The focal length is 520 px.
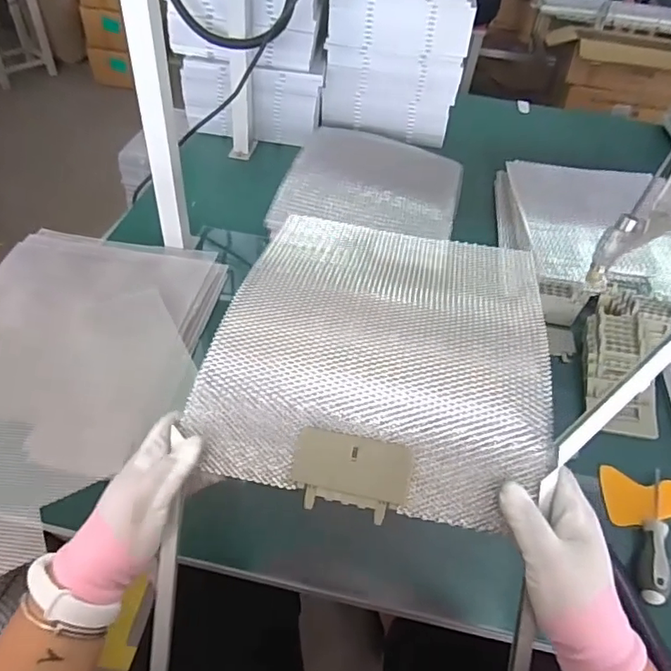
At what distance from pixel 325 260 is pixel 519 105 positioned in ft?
3.162

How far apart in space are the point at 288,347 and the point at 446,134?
78.5cm

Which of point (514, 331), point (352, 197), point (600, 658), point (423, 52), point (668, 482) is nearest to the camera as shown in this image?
point (600, 658)

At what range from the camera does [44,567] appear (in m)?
0.367

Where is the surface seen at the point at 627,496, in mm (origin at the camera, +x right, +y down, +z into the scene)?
(326, 179, 592)

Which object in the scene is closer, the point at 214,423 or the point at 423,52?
the point at 214,423

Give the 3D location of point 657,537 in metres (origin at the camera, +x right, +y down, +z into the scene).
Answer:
(0.327, 0.205, 0.538)

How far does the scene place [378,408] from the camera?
40.5cm

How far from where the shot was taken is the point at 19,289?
0.665m

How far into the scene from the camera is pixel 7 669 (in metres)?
0.340

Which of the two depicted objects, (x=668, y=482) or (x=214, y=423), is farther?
(x=668, y=482)

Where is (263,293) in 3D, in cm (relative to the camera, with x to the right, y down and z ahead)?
(-6.6, -3.8, 47.7)

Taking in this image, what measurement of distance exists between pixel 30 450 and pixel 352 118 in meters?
0.838

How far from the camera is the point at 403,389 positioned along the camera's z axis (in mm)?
413

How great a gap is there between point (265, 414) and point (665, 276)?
69.2 centimetres

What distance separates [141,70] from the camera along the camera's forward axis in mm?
598

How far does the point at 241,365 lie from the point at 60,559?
0.186 meters

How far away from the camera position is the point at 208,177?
1.027 meters

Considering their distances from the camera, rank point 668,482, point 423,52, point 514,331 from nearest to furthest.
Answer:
1. point 514,331
2. point 668,482
3. point 423,52

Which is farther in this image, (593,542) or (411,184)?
(411,184)

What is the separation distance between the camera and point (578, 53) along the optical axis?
2222 millimetres

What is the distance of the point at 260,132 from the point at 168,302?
49.4 cm

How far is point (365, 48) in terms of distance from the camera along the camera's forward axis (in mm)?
961
